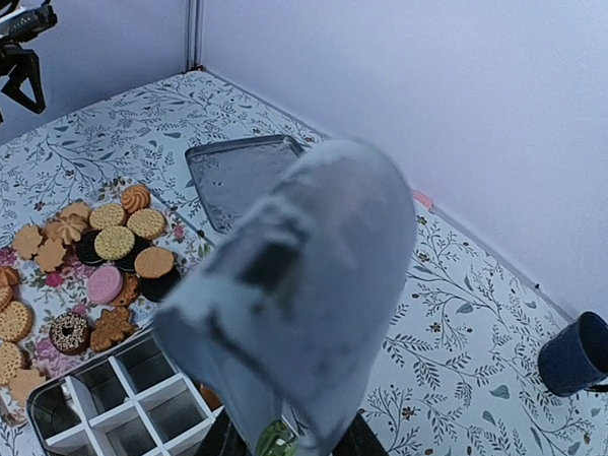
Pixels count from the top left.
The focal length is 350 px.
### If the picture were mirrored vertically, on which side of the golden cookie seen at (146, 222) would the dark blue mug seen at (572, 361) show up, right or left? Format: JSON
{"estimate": "right"}

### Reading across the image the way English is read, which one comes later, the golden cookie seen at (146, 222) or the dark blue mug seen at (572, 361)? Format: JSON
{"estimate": "the dark blue mug"}

